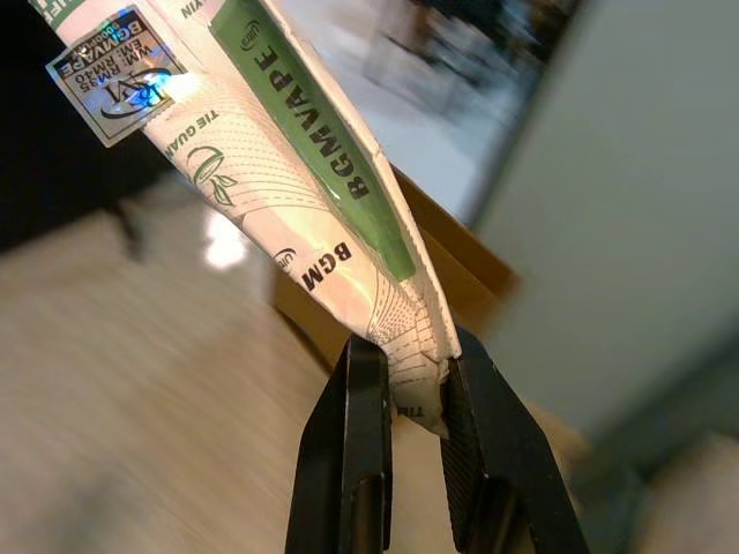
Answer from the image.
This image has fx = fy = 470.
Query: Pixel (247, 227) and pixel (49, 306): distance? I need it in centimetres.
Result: approximately 102.8 centimetres
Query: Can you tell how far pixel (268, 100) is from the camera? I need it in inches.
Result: approximately 3.6 inches
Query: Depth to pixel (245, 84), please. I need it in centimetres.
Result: approximately 9.2 centimetres
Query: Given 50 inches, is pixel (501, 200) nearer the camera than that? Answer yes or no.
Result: yes
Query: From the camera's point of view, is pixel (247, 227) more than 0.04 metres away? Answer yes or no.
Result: yes
